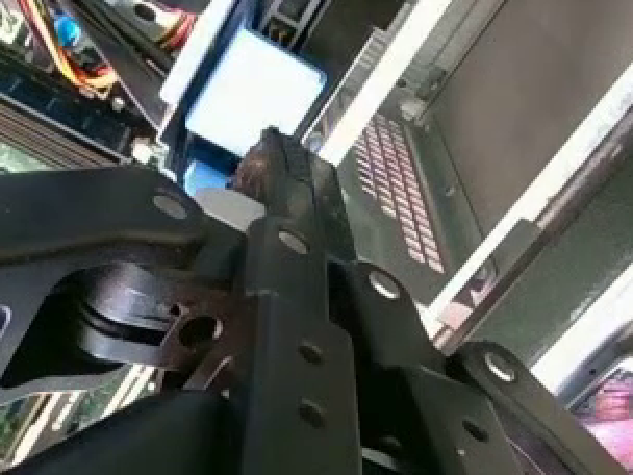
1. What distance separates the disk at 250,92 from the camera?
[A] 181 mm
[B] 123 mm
[A]
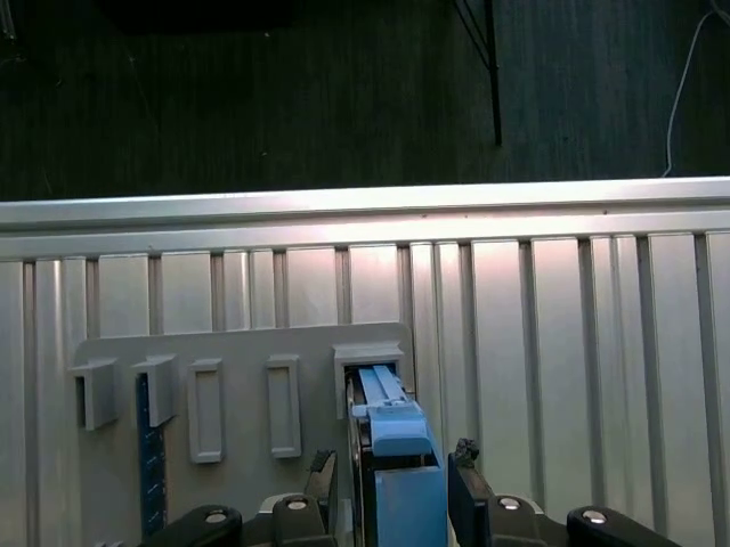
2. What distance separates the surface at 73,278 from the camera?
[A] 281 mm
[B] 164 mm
[A]
